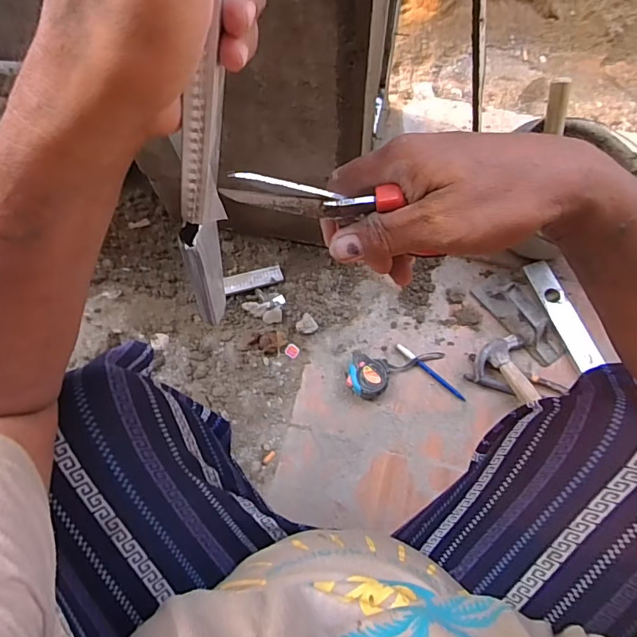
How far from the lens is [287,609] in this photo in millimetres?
293

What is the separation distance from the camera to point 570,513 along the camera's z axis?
0.37 m

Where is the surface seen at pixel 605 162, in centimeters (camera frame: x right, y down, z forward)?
(14.6, -7.9, 24.0)

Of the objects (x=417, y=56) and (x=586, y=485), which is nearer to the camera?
(x=586, y=485)

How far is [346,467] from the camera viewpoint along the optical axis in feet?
2.60

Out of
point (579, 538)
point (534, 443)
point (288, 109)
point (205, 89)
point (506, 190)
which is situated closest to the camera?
point (205, 89)

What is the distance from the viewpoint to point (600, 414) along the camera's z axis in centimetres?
38.0

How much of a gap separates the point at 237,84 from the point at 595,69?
3.179 ft

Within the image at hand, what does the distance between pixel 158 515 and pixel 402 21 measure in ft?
4.04

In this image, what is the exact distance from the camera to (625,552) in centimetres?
34.8

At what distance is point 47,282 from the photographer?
246 mm

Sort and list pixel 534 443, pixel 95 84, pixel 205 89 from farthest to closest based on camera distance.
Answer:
pixel 534 443
pixel 205 89
pixel 95 84

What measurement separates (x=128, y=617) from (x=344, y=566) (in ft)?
0.57

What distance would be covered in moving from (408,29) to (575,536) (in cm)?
116.9

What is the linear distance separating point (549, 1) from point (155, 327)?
1.15 metres

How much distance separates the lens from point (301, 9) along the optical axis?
45.2 cm

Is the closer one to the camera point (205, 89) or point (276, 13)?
point (205, 89)

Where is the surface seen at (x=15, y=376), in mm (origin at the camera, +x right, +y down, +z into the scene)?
(-182, 35, 282)

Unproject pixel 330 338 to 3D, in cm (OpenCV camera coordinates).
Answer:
(2.2, 3.7, 86.2)

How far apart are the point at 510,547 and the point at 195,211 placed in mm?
369

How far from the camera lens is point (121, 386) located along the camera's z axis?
389mm

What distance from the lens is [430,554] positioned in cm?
45.2

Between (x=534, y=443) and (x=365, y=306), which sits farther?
(x=365, y=306)
